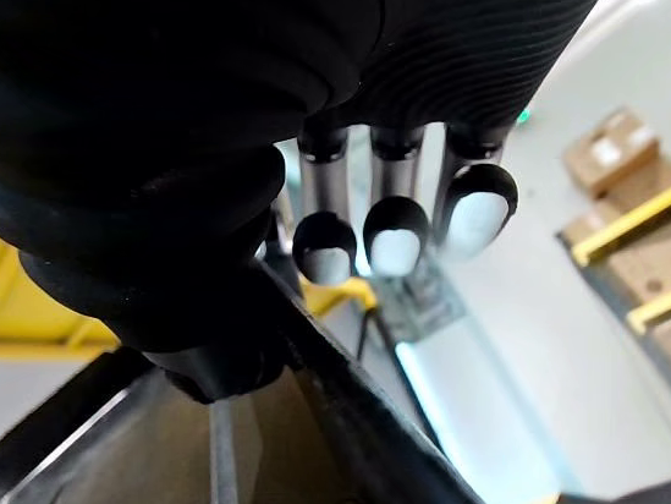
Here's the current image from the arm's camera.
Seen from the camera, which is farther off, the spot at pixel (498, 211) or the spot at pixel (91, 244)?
spot at pixel (498, 211)
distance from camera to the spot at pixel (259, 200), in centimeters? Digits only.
7.6
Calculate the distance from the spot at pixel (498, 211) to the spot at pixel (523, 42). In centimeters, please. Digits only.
5.7
